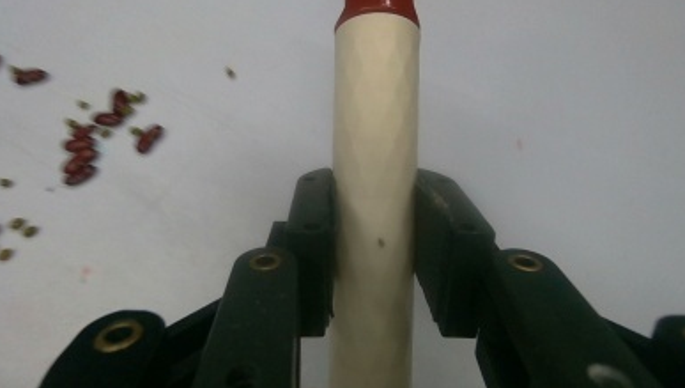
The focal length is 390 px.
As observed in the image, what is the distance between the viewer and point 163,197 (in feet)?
0.57

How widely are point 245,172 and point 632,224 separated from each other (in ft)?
0.57

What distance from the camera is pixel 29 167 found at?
18.2 centimetres

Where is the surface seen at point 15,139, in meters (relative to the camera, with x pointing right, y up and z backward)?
(-0.164, 0.027, -0.190)

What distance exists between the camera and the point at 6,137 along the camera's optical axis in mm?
191

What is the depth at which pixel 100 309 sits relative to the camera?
0.488 ft

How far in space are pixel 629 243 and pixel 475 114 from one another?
88mm

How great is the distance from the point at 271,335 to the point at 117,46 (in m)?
0.23

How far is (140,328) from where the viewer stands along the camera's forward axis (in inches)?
2.41

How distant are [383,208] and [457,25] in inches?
7.17

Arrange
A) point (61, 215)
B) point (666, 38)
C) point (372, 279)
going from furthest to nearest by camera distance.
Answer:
point (666, 38) > point (61, 215) > point (372, 279)

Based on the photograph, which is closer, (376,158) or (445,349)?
(376,158)

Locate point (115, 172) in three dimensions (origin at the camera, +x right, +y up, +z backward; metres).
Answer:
(-0.107, 0.010, -0.180)

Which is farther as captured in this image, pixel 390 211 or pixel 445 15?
pixel 445 15

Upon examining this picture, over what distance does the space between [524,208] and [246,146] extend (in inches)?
5.17

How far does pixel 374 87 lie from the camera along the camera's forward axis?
93 mm

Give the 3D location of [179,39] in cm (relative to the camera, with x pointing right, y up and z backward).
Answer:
(-9.6, 9.1, -22.5)

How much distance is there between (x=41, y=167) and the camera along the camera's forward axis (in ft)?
0.59

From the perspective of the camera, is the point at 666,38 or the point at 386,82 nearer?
the point at 386,82

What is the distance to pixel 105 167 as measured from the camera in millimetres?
181

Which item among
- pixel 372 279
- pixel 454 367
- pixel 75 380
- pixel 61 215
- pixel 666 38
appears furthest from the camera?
pixel 666 38

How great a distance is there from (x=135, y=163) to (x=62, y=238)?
1.72 inches

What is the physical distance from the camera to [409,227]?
9.5cm
